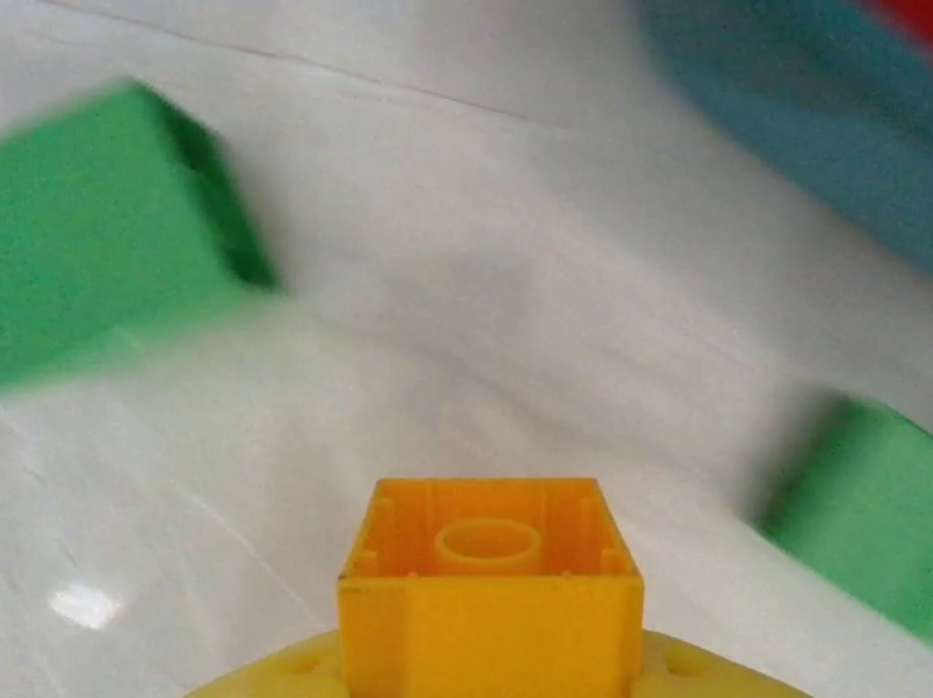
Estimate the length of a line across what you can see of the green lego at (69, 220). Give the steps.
Physical size ≈ 3.1 cm
Opposite edges: (28, 129), (123, 341)
Size in pixels = √((123 - 28)² + (341 - 129)²) = 232 px
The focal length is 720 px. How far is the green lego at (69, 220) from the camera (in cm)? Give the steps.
Depth = focal length × physical size / size in pixels = 720 × 3.1 / 232 = 9.6 cm
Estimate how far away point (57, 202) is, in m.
0.098
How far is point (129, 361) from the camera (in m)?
0.132
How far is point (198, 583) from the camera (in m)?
0.138
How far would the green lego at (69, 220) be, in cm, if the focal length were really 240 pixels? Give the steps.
Depth = focal length × physical size / size in pixels = 240 × 3.1 / 232 = 3.2 cm
